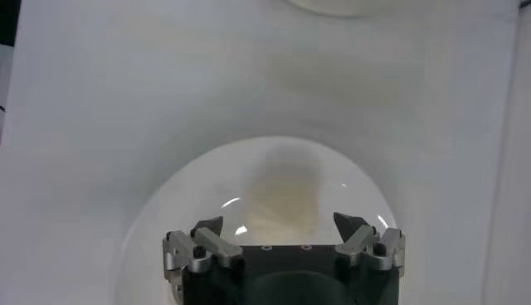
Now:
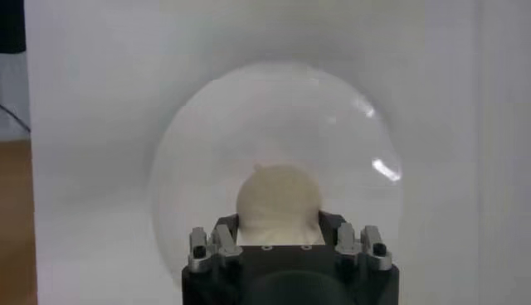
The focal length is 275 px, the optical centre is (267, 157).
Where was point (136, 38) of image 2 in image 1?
[137, 84]
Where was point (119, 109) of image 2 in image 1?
[103, 161]
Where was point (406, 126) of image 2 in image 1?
[419, 214]
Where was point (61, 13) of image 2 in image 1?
[58, 47]
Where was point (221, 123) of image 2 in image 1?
[215, 192]
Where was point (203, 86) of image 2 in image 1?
[203, 146]
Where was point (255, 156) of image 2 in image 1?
[249, 231]
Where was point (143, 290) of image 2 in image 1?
out of view
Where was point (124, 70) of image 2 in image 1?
[116, 118]
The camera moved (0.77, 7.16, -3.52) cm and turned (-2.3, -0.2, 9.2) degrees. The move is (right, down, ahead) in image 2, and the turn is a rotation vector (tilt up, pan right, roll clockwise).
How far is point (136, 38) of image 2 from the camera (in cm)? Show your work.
In image 1: (137, 84)
Lens distortion: small
With the camera's turn undone = (137, 84) rotated by (2.3, 0.2, -9.2) degrees = (126, 94)
Shift in y = 94 - 38 = 56 px
Pixels from centre = 94 - 157 = -63 px
Depth = (focal length · move down - pixels from centre · move ahead) / shift = (275 · 7.16 - (-63) · (-3.52)) / 56 = (1969 - 221.76) / 56 = 1747.24 / 56 = 31.2 cm
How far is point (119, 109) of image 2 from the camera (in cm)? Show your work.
In image 1: (103, 161)
Lens distortion: small
With the camera's turn undone = (103, 161) rotated by (2.3, 0.2, -9.2) degrees = (106, 176)
Shift in y = 176 - 109 = 67 px
Pixels from centre = 176 - 157 = 19 px
Depth = (focal length · move down - pixels from centre · move ahead) / shift = (275 · 7.16 - 19 · (-3.52)) / 67 = (1969 - (-66.88)) / 67 = 2035.88 / 67 = 30.4 cm
